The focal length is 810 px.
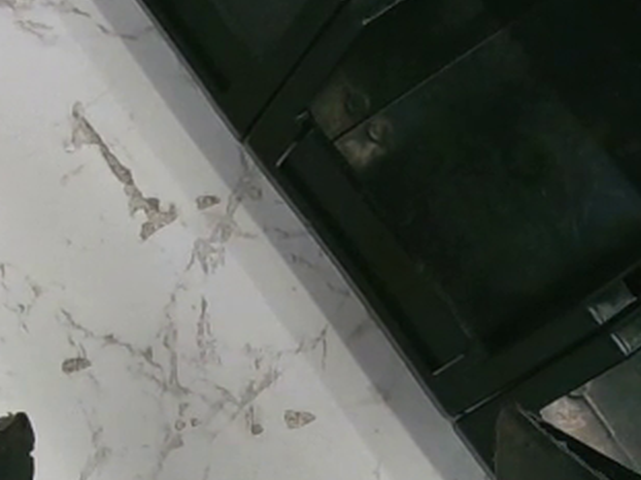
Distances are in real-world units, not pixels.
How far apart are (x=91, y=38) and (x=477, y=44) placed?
0.15 meters

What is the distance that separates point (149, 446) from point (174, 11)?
15.8 centimetres

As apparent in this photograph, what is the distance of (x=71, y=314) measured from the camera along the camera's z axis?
29.9 centimetres

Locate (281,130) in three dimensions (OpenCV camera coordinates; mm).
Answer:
(-14, -36, 277)

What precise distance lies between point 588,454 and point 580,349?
0.12 meters

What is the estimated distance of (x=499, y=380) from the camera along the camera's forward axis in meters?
0.25

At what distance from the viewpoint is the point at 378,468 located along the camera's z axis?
0.947 feet

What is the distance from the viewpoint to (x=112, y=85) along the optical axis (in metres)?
0.33

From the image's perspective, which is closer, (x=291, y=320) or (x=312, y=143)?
(x=312, y=143)

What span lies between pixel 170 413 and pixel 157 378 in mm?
14

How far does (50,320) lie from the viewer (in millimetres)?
298

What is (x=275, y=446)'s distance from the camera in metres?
0.29

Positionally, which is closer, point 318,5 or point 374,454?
point 318,5

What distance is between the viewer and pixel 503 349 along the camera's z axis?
0.25 m

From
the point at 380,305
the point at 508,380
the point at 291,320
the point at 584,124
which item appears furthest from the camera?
the point at 584,124

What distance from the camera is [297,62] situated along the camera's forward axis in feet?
0.87

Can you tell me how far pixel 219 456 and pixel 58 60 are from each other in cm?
17.0

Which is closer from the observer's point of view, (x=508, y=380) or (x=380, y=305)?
(x=508, y=380)

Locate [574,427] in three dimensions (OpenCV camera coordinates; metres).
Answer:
(0.092, 0.069, 0.295)

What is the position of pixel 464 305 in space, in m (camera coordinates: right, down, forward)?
(0.054, 0.025, 0.306)

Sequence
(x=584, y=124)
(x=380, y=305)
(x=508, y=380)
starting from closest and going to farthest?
(x=508, y=380), (x=380, y=305), (x=584, y=124)

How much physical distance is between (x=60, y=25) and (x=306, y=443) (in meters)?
0.19

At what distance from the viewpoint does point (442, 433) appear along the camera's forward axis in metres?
0.29
